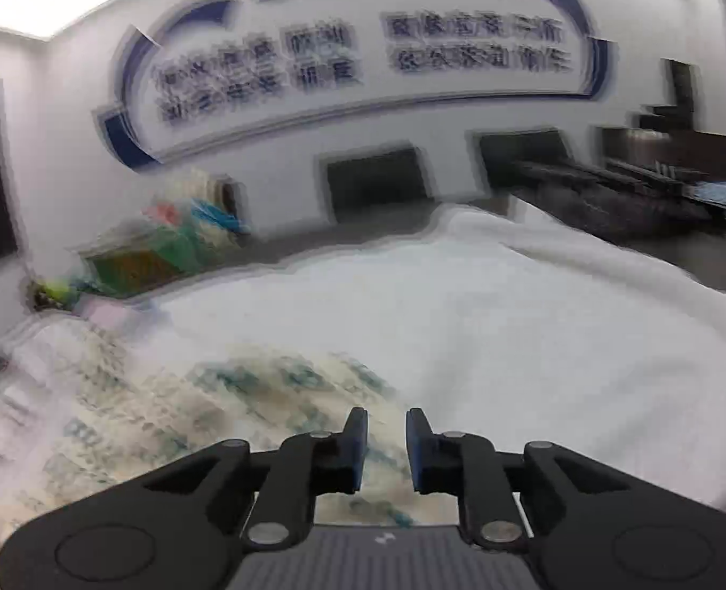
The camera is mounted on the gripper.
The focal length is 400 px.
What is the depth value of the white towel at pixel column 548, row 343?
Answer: Roughly 0.33 m
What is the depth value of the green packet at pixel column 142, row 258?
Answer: Roughly 0.79 m
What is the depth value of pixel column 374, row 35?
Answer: Roughly 2.27 m
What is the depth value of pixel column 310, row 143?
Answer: Roughly 2.51 m
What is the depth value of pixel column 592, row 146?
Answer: Roughly 2.55 m
